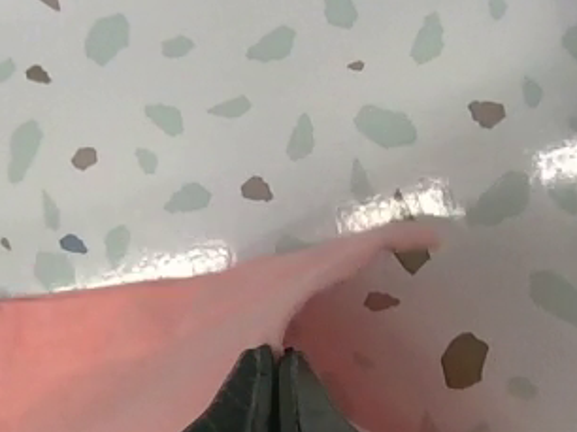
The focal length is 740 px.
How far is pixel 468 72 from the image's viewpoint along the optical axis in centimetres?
23.7

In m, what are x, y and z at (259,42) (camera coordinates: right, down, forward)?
(-0.010, -0.057, 0.253)

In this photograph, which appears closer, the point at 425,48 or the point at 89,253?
the point at 425,48

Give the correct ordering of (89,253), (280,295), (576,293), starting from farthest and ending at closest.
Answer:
(89,253), (280,295), (576,293)

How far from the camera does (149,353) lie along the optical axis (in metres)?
0.266

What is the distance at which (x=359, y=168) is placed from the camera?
24.6cm

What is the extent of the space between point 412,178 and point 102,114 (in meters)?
0.112

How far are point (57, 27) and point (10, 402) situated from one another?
0.467 ft

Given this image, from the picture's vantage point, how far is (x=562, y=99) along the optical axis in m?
0.230

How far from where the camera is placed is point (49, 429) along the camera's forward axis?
274 millimetres

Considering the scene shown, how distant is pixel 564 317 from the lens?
9.11 inches

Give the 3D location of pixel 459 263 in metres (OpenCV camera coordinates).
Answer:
(0.055, 0.015, 0.239)

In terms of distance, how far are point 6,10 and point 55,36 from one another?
0.89 inches

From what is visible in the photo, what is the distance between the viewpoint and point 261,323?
9.92 inches

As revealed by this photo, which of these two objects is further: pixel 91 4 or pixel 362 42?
pixel 91 4

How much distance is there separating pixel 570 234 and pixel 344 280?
73 millimetres

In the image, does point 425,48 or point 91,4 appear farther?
point 91,4

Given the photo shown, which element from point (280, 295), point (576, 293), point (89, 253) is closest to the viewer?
point (576, 293)

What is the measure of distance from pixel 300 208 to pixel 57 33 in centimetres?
11.0

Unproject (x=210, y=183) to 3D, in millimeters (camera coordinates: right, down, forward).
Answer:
(-27, -11, 259)

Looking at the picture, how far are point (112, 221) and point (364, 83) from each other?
10.2cm

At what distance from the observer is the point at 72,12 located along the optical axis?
10.62 inches

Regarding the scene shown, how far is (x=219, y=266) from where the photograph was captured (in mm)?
259
